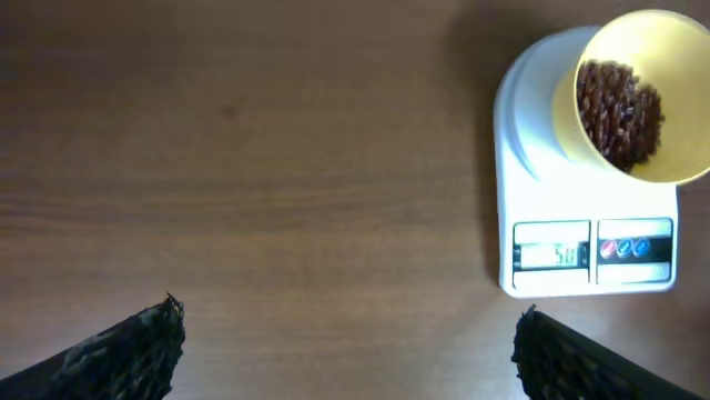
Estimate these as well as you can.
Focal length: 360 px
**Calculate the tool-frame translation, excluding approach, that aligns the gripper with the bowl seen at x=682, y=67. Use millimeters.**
241 right / 45 up

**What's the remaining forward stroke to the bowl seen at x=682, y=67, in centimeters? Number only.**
20.9

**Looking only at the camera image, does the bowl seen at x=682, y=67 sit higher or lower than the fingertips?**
higher

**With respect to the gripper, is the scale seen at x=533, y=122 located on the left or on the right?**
right

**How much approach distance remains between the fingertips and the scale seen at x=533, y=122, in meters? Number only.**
0.211

